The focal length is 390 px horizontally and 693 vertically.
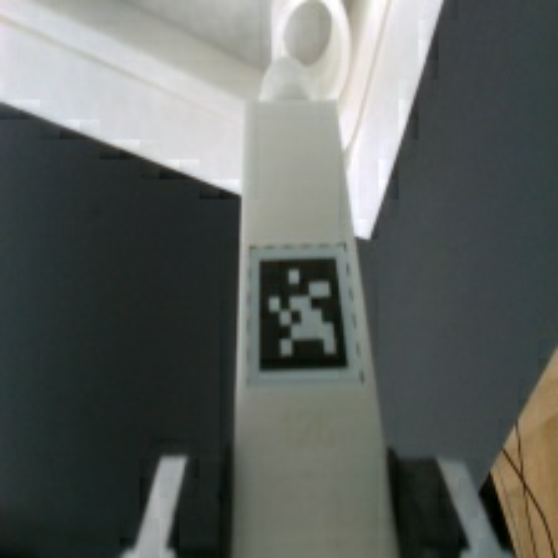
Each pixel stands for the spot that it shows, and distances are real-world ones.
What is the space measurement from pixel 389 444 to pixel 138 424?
0.187m

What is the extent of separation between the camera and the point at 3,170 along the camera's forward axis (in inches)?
8.21

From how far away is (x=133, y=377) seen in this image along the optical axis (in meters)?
0.266

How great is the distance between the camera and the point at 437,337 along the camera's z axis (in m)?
0.265

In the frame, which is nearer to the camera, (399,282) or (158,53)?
(158,53)

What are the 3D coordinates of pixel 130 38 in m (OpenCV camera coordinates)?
(-0.063, -0.055, 0.164)

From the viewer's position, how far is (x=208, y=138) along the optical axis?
17.7 cm

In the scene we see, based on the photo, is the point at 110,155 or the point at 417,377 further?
the point at 417,377

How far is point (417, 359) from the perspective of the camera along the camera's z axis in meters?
0.272

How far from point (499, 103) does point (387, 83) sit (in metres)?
0.078

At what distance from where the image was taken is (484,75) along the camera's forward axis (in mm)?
202

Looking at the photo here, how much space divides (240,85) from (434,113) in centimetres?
10.4

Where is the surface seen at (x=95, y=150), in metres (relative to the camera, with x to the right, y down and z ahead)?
(-0.098, -0.037, 0.207)

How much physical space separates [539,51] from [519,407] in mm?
161

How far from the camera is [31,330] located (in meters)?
0.248

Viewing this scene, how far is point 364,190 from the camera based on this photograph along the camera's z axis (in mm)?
188

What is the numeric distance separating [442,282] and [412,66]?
10.7cm

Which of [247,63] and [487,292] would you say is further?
[487,292]

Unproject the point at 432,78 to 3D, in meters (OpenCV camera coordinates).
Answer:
(0.076, -0.056, 0.201)

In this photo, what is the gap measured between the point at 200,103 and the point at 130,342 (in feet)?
0.406

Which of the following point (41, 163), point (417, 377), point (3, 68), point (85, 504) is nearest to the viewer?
point (3, 68)

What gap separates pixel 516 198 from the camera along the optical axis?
0.229 meters

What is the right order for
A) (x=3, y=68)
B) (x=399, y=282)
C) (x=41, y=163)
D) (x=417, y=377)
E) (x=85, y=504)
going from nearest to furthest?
(x=3, y=68) → (x=41, y=163) → (x=399, y=282) → (x=417, y=377) → (x=85, y=504)
